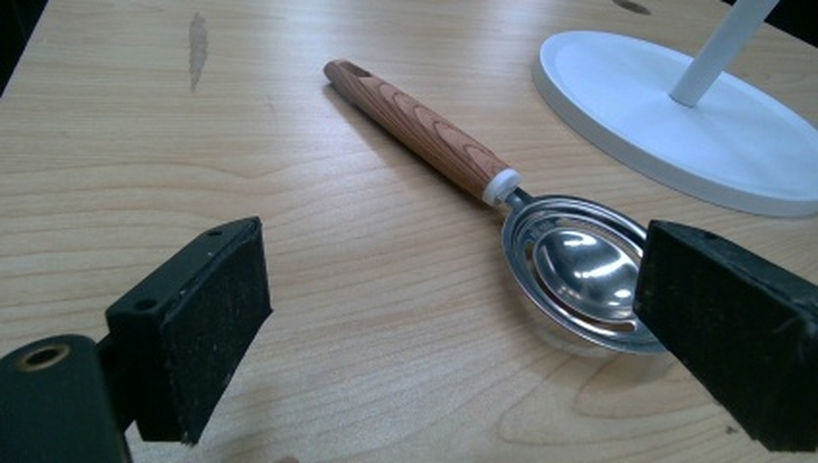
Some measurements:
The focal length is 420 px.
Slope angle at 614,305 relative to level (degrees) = 7 degrees
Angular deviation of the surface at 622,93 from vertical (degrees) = 89 degrees
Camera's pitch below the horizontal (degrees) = 45 degrees
